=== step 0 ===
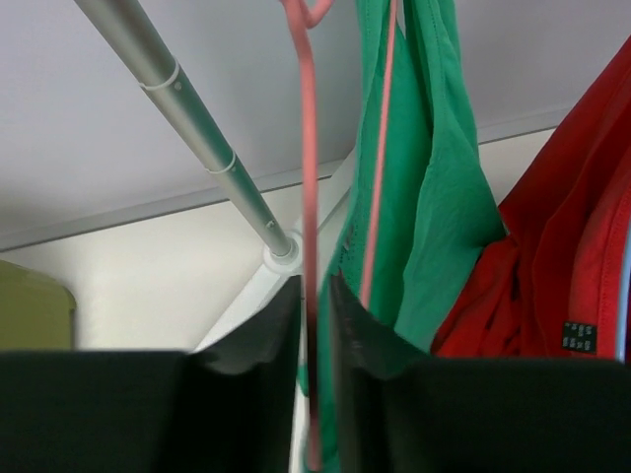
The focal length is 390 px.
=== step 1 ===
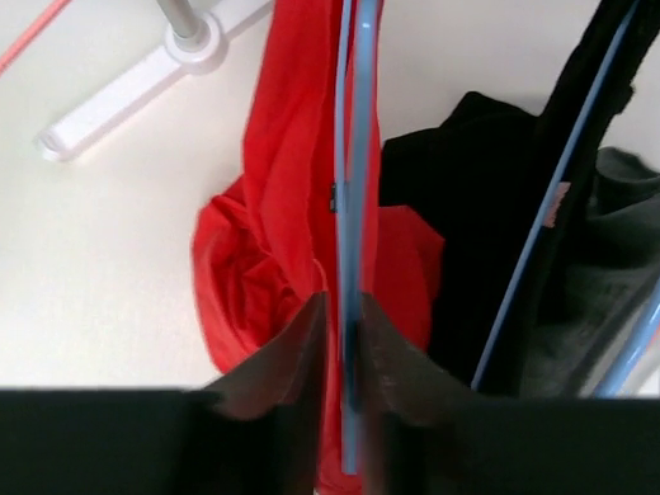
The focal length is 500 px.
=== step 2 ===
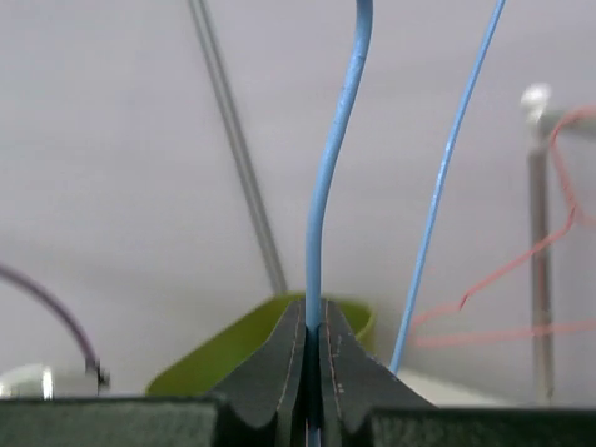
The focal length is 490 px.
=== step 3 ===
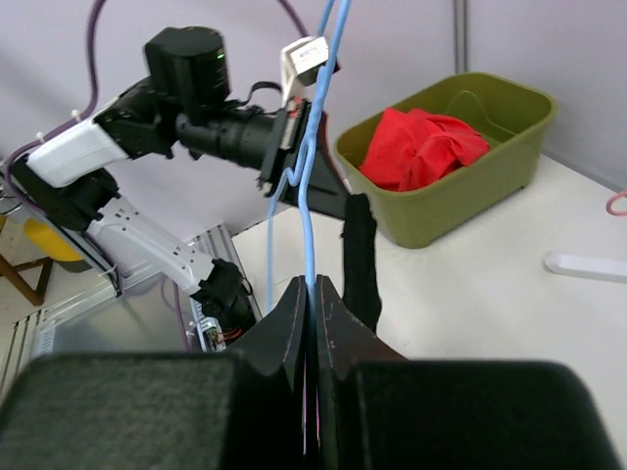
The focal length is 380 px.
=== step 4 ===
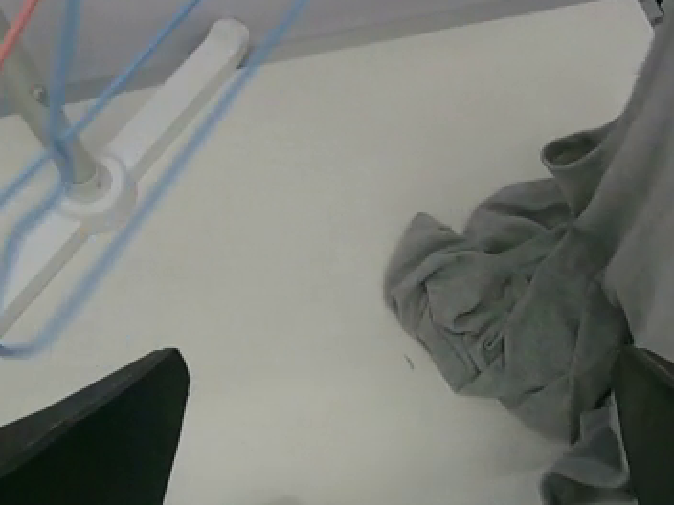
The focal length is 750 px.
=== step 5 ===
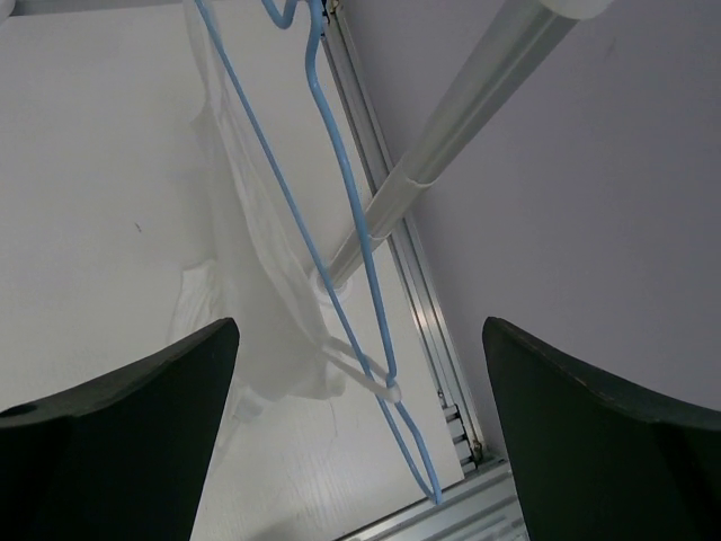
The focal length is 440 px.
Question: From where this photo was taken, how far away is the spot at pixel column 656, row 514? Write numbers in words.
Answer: sixty-four millimetres

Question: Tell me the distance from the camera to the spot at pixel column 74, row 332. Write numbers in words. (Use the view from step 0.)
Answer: five hundred seventeen millimetres

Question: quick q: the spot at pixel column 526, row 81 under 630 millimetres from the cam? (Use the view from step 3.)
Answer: no

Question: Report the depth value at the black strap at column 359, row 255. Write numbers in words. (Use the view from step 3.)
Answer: three hundred fifty-five millimetres

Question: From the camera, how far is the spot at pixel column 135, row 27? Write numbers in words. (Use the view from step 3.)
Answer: six hundred sixty-five millimetres

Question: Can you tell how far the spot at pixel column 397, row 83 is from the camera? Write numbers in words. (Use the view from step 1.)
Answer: five hundred eight millimetres

